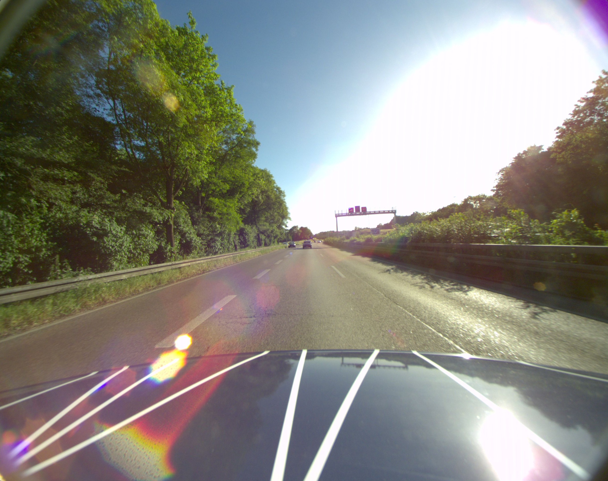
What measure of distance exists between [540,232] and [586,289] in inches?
154

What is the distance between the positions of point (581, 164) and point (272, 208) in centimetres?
3701

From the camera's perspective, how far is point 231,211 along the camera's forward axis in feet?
73.5

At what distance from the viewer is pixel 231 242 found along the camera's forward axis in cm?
2507

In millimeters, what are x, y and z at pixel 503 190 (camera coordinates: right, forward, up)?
(36174, 39023, 9575)

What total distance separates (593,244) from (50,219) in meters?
17.0

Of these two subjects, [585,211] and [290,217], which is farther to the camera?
[290,217]

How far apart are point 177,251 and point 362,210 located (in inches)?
1944

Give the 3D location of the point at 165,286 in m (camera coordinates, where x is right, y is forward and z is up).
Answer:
(-5.52, 8.47, -1.71)

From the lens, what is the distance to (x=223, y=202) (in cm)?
1892

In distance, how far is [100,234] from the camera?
8.64m

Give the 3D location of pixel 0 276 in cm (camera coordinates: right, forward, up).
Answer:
(-892, 624, -98)

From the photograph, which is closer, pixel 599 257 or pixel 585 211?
pixel 599 257

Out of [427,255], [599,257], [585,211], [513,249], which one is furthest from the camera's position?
[585,211]

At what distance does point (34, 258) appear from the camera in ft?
23.4

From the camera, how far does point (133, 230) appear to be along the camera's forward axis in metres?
10.5

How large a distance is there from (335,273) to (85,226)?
35.1ft

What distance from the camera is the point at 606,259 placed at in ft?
15.0

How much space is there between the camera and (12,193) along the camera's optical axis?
29.3 feet

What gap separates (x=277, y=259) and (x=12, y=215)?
47.1 feet

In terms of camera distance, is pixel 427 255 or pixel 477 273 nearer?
pixel 477 273

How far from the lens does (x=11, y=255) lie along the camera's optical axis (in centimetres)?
654

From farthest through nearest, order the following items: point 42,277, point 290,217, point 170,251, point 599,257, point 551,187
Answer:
point 290,217, point 551,187, point 170,251, point 42,277, point 599,257
